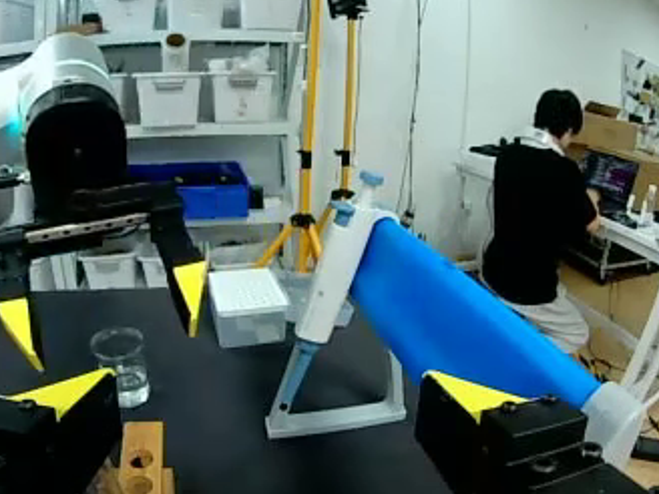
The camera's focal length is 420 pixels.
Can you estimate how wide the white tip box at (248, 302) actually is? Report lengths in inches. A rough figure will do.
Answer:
roughly 4 in
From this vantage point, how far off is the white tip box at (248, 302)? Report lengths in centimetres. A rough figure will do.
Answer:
roughly 61 cm
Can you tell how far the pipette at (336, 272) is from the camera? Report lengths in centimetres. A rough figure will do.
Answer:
roughly 32 cm
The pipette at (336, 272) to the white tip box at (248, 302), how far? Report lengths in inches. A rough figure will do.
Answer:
roughly 12 in
